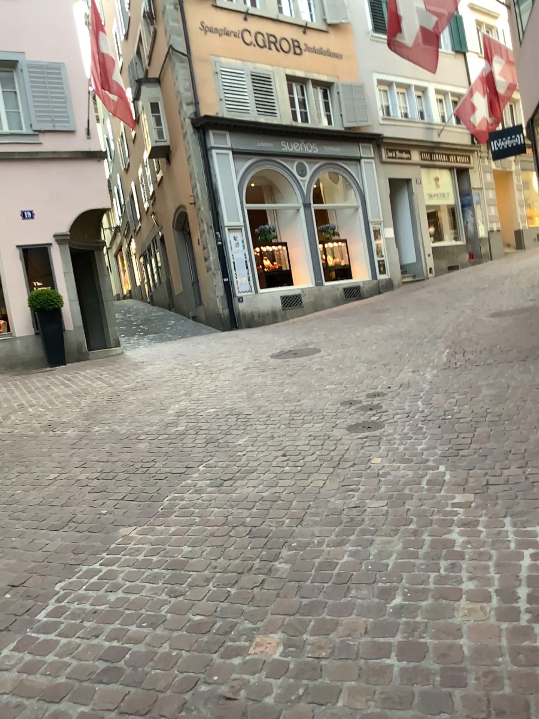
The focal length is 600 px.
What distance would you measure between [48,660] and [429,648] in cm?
139

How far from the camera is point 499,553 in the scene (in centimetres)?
238

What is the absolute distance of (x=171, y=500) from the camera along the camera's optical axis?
3611mm

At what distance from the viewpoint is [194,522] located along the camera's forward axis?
3242 mm

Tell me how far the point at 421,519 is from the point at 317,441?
1.58 metres

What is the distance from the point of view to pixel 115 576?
279 cm

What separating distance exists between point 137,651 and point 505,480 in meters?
1.97

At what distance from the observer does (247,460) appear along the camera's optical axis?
13.6 feet

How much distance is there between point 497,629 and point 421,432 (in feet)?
7.31

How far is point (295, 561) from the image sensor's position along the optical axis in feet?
8.69

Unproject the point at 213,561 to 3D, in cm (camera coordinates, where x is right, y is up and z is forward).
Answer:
(-26, -98, 278)

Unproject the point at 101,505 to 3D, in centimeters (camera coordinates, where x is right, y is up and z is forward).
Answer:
(-103, -95, 367)

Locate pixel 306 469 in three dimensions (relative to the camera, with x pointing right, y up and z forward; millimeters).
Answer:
(241, -749, 3812)

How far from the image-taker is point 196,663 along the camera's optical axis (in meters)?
2.08

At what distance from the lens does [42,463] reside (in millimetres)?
4688

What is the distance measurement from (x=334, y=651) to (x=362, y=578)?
0.45 metres

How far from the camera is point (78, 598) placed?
2639mm
